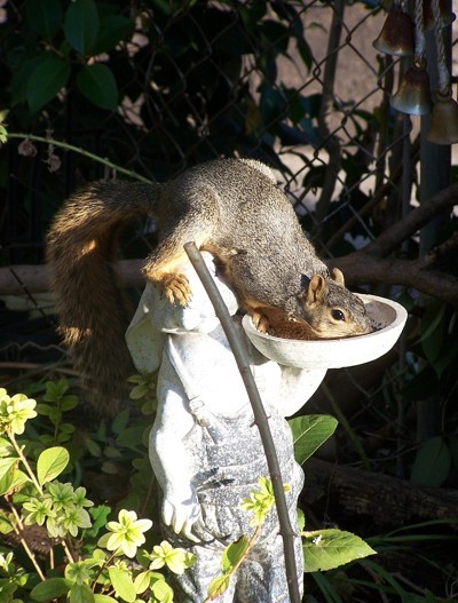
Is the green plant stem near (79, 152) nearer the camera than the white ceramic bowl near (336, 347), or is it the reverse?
The white ceramic bowl sits closer.
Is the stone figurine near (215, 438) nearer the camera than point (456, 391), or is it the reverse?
The stone figurine near (215, 438) sits closer.
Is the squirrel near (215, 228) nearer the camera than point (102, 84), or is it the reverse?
The squirrel near (215, 228) sits closer.
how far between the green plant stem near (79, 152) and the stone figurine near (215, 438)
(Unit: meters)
About 0.506 m, straight-line.
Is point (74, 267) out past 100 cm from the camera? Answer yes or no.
yes
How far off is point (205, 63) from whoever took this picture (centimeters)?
I'd say 191.2 cm.
